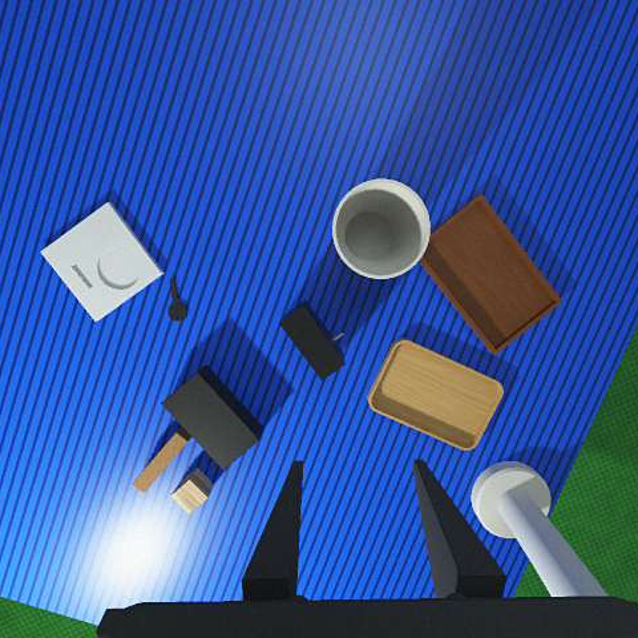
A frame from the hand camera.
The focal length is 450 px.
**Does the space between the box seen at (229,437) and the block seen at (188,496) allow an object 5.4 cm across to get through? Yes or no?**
no

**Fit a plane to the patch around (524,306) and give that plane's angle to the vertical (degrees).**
90°

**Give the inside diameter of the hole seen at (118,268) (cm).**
4.6 cm

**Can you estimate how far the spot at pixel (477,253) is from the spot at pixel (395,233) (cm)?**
9.8 cm

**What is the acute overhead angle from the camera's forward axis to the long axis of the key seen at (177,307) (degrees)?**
11°

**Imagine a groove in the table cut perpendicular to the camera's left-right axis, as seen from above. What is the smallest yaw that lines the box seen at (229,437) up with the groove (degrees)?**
45°

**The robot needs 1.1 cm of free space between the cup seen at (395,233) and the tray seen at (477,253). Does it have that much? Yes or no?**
yes

